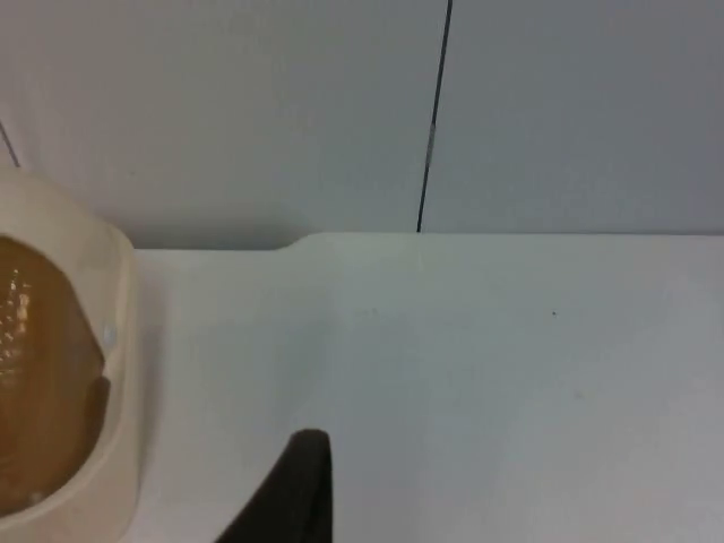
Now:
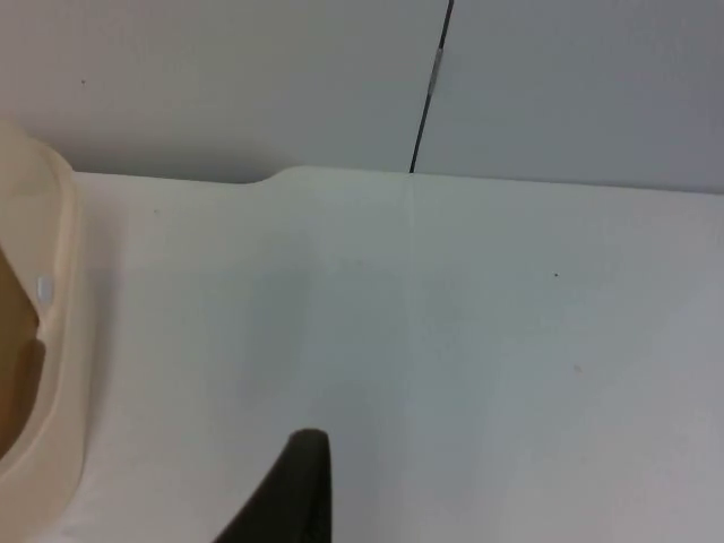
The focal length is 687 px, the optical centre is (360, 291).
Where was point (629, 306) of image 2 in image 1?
[622, 338]
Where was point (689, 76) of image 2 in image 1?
[654, 133]
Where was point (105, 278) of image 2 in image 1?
[154, 335]
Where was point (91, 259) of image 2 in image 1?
[141, 320]
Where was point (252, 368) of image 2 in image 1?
[283, 406]
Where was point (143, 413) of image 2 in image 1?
[189, 449]
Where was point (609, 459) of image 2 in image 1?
[610, 476]
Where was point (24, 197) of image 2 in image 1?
[92, 260]
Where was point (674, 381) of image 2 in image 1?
[668, 404]
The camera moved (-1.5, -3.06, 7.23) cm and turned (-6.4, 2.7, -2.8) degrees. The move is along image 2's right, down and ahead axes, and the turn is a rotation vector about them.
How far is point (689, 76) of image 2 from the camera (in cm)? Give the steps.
In image 1: (654, 133)
Lens distortion: small
Without the rotation = (654, 133) rotated by (6.4, -2.7, 2.8) degrees = (634, 68)
Parallax in x = 634 − 689 = -55 px
Pixels from centre = 634 − 360 = 274 px
Depth = (focal length × move right − pixels from centre × move ahead) / parallax = (687 × (-1.5) − 274 × 7.23) / (-55) = (-1030.5 − 1981.02) / (-55) = -3011.52 / (-55) = 54.8 cm
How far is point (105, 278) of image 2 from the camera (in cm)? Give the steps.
In image 1: (154, 335)
Lens distortion: small
Without the rotation = (154, 335) rotated by (6.4, -2.7, 2.8) degrees = (118, 247)
Parallax in y = 247 − 278 = -31 px
Pixels from centre = 247 − 291 = -44 px
Depth = (focal length × move down − pixels from centre × move ahead) / parallax = (687 × (-3.06) − (-44) × 7.23) / (-31) = (-2102.22 − (-318.12)) / (-31) = -1784.1 / (-31) = 57.6 cm
